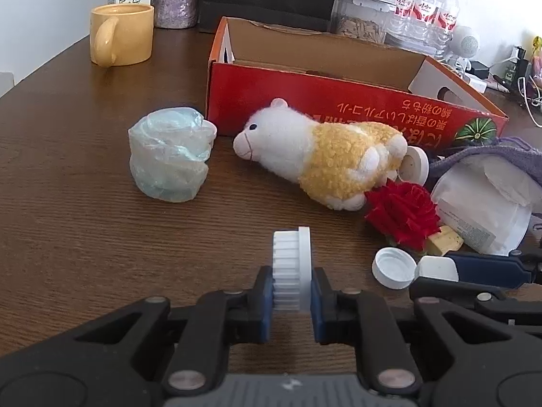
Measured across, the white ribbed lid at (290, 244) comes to fifteen millimetres.
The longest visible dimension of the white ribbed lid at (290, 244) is thirty-four millimetres.
